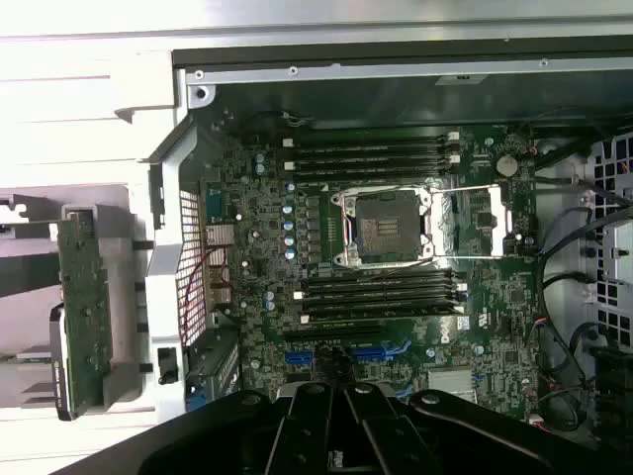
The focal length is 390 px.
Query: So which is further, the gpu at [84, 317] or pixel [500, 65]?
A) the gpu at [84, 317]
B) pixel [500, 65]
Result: A
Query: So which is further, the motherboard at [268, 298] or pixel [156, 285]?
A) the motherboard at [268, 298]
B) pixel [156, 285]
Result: A
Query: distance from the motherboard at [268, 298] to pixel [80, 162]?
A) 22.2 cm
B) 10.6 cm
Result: A
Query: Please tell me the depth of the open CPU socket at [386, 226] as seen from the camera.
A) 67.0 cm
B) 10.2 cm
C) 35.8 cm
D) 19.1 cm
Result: C
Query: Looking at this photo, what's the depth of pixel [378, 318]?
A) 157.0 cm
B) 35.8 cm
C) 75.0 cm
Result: B
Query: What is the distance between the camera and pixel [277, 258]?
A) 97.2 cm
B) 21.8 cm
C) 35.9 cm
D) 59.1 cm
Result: C
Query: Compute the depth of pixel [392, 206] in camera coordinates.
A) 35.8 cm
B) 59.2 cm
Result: A
